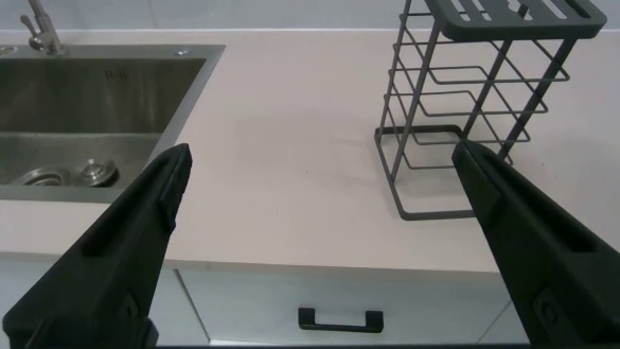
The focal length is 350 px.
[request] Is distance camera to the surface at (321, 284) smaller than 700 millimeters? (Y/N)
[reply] Y
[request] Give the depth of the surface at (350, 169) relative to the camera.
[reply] 428 millimeters
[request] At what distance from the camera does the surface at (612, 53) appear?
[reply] 672 millimeters
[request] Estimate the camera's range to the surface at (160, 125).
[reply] 718 millimeters
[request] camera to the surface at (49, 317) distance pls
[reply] 62 millimeters
